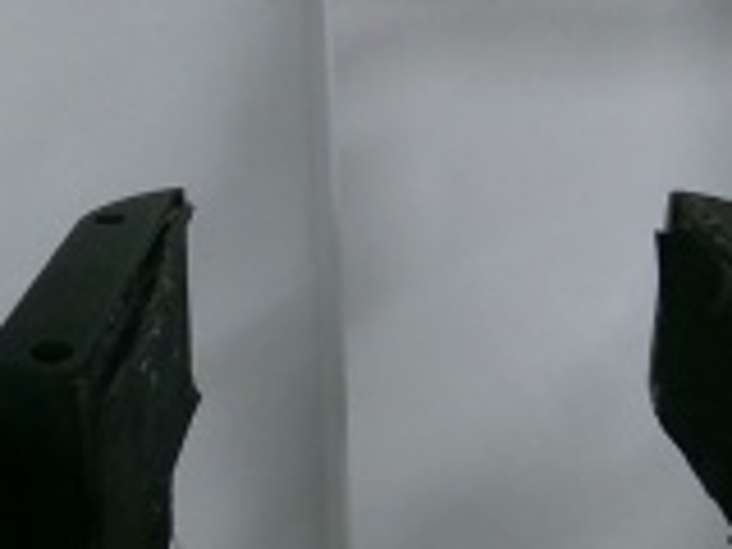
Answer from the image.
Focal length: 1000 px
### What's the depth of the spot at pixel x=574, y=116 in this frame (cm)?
Roughly 15.3 centimeters from the viewpoint.

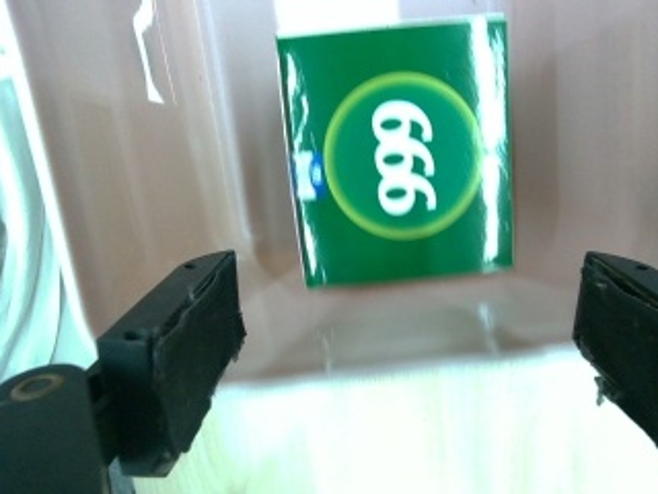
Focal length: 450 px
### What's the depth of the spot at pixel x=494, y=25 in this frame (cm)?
Roughly 14.1 centimeters from the viewpoint.

